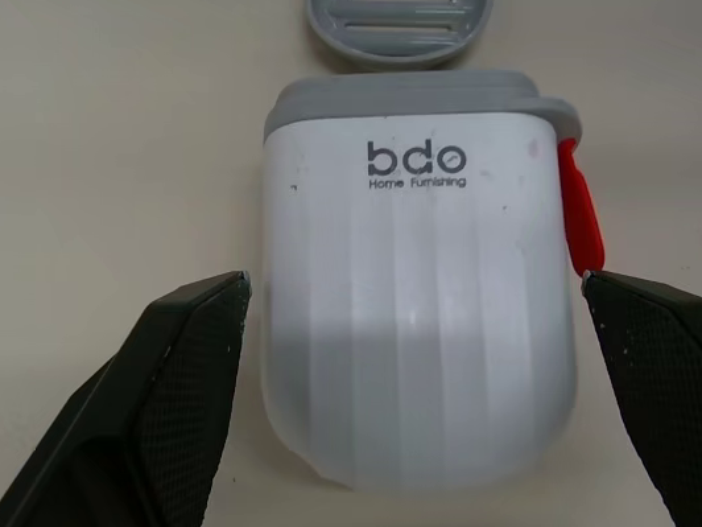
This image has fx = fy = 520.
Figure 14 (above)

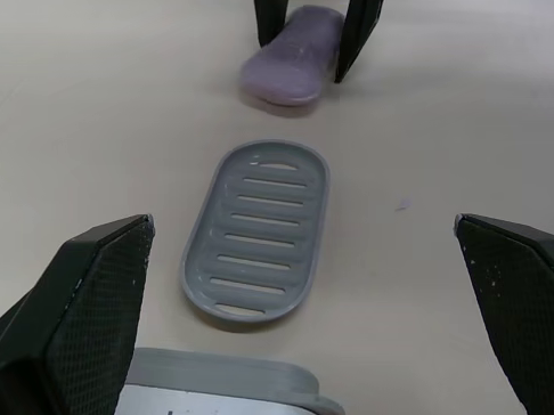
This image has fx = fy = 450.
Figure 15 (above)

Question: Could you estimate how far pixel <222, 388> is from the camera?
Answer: 4.7 in

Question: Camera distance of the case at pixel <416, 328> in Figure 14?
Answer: 3.7 in

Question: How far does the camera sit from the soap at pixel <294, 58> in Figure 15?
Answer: 10.4 in

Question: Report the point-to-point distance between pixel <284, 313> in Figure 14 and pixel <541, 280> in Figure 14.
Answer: 1.9 in

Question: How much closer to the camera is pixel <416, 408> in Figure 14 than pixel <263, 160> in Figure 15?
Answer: 5.5 in

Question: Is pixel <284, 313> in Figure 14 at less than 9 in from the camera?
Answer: Yes

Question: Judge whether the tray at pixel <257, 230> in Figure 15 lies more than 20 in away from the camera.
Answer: No

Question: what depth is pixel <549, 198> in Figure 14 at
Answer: 4.0 in

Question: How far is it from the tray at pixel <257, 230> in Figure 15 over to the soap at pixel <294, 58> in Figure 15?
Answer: 4.6 in

